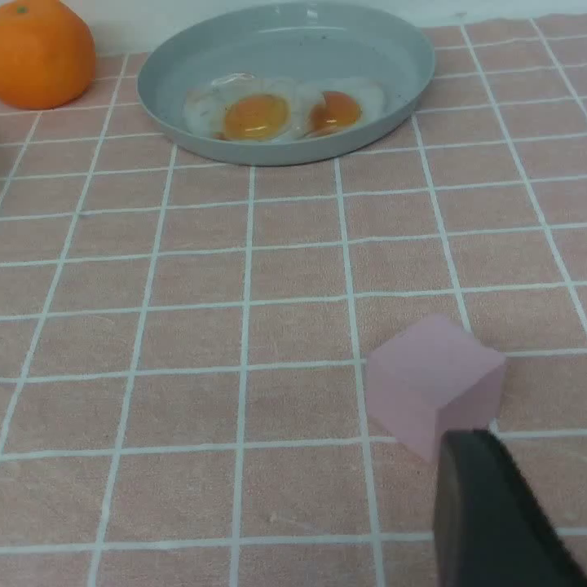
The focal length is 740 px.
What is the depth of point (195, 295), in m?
0.350
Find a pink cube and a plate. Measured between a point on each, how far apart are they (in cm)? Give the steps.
Pink cube: at (436, 373), depth ≈ 25.4 cm
Plate: at (306, 41), depth ≈ 52.7 cm
Gap across the image ≈ 21.3 cm
Depth gap = 52.7 - 25.4 = 27.3 cm
Distance = sqrt(gap across the image^2 + depth gap^2) = sqrt(21.3^2 + 27.3^2) = 34.6 cm
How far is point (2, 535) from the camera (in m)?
0.268
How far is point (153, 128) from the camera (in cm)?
47.0
